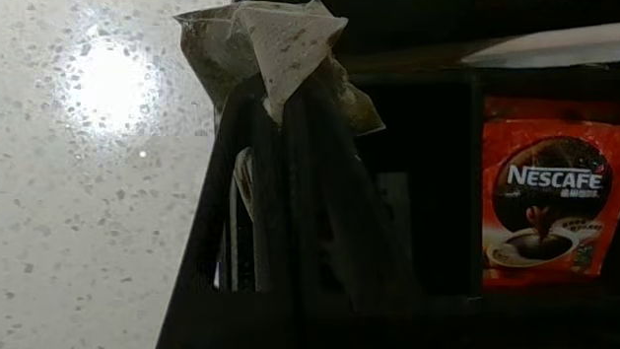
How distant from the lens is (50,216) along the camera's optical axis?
0.849ft

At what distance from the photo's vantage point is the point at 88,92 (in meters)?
0.27

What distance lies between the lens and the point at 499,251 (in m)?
0.27

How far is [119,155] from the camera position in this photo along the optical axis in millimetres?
268

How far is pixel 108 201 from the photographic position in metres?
0.26

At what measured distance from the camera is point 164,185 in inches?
10.63

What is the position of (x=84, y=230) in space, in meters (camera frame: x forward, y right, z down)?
(0.261, -0.095, 0.024)

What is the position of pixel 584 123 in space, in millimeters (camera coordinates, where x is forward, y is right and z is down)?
(252, 101, -20)

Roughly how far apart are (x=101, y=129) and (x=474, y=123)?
0.15 metres

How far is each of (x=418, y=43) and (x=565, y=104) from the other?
0.191 ft

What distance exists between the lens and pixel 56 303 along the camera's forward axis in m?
0.26

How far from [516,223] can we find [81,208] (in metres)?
0.18

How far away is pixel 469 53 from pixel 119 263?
16.3 cm

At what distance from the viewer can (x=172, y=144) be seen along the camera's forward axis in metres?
0.27
